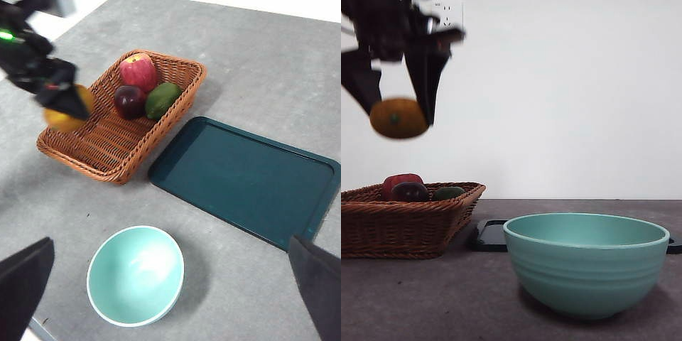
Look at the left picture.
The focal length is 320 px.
Q: farther from camera: the yellow-brown fruit located at (63,122) or the dark purple fruit located at (130,102)?
A: the dark purple fruit
Q: Not the length, the width: how wide is the dark purple fruit located at (130,102)? I need it in millimetres. A rough figure will do. Spell it out.
A: fifty-four millimetres
Q: What's the camera depth reading for the plate located at (248,177)? I need it in millimetres. A rough figure will do. Spell it out.
A: four hundred ninety millimetres
